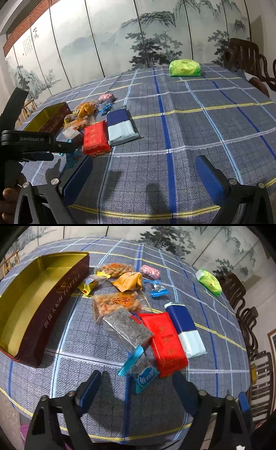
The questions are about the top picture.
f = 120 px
Verify: the surface at 83,59 has smaller depth from the camera than the green pack at pixel 184,68.

no

Verify: the surface at 231,167 has smaller depth from the camera than the surface at 176,120.

yes

Verify: the surface at 194,217 has smaller depth from the camera than the surface at 203,50.

yes

Verify: the surface at 109,194 has smaller depth from the camera than the surface at 230,35.

yes

